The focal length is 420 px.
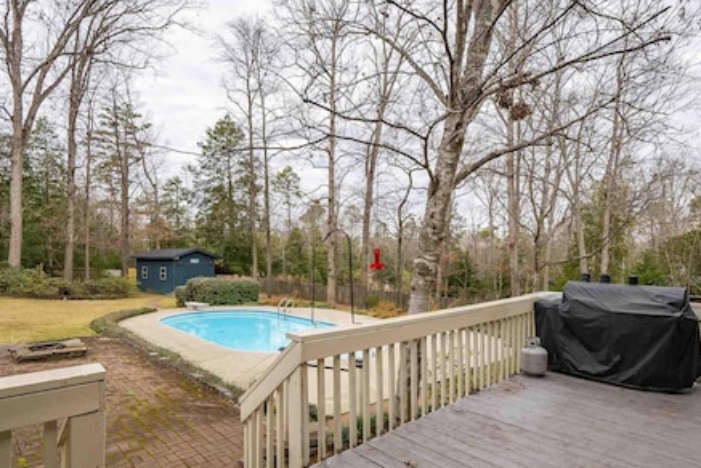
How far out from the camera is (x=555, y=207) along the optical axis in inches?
571

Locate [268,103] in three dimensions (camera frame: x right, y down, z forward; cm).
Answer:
(-384, -615, 2033)

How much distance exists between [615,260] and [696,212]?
3.75m

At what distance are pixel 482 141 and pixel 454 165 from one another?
30.4 feet

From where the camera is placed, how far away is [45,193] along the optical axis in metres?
22.7

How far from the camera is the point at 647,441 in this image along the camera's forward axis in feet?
8.92

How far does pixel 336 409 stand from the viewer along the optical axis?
257 centimetres

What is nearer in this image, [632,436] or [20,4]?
[632,436]

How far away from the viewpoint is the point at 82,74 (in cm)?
1918

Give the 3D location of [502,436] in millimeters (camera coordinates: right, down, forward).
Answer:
(1090, 1452, 2838)

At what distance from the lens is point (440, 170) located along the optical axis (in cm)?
479

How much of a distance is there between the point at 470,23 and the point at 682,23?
231 cm

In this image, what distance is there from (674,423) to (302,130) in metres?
4.79

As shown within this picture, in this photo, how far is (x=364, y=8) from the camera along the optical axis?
594 centimetres

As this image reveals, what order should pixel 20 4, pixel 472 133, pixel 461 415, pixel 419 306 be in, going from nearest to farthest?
1. pixel 461 415
2. pixel 419 306
3. pixel 472 133
4. pixel 20 4

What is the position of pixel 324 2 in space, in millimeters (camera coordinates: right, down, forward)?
(-306, -2879, 5391)

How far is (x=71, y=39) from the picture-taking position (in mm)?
17376

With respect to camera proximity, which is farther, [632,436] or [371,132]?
[371,132]

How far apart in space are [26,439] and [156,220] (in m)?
23.9

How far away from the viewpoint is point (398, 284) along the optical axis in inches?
646

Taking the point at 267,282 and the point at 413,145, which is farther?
the point at 267,282

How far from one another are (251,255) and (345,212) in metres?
8.10

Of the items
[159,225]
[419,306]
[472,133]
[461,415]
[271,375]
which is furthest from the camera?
[159,225]
